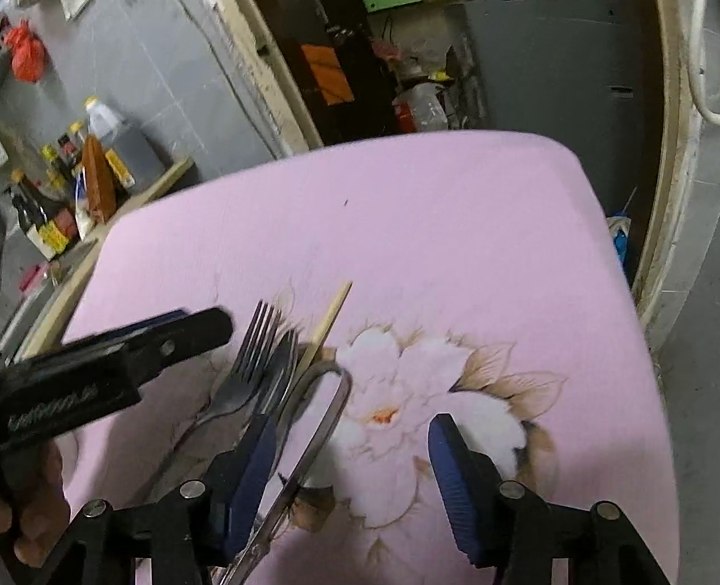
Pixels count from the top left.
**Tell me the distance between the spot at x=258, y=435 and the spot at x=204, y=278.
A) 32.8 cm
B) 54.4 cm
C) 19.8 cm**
C)

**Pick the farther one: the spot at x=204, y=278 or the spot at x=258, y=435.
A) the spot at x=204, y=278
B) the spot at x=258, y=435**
A)

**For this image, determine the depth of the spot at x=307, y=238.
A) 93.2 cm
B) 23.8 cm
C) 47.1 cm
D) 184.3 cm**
B)

